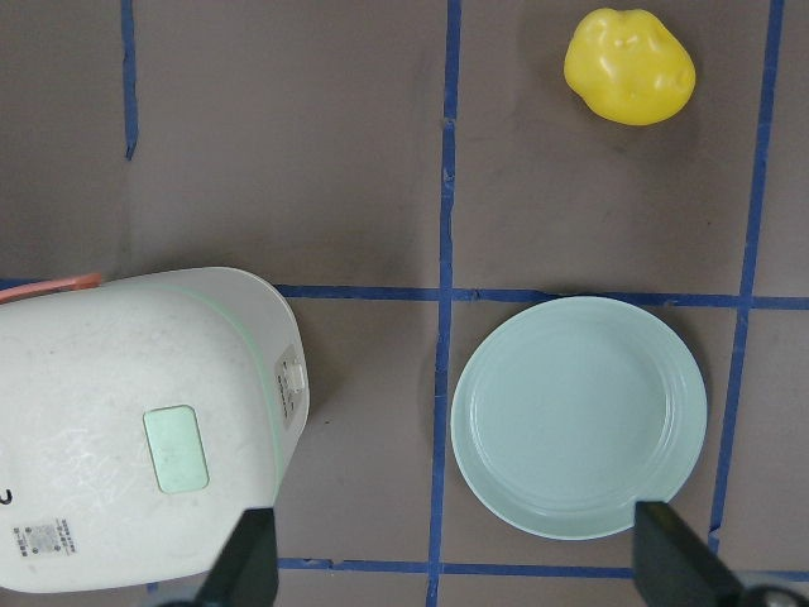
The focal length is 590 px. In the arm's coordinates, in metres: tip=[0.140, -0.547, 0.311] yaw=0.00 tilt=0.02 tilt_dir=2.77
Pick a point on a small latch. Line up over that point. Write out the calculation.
Small latch: pixel (292, 381)
Spot straight below the gripper: (428, 333)
Offset right in the picture ≈ -0.094 m
Offset up in the picture ≈ -0.018 m
Picture right, in the arm's axes = (cos(yaw), sin(yaw)) = (cos(0.00), sin(0.00)) = (1.000, 0.000)
Picture up, in the arm's axes = (-sin(yaw), cos(yaw)) = (0.000, 1.000)
Move = offset right × picture right + offset up × picture up = -0.094 × (1.000, 0.000) + (-0.018) × (0.000, 1.000) = (-0.094, -0.018) m
Target = tip + move = (0.140, -0.547) + (-0.094, -0.018) = (0.046, -0.565) m
Distance to move = √((-0.094)² + (-0.018)²) = 0.096 m
Already lined up (within 0.02 m)? 0.096 ≥ 0.02, so no
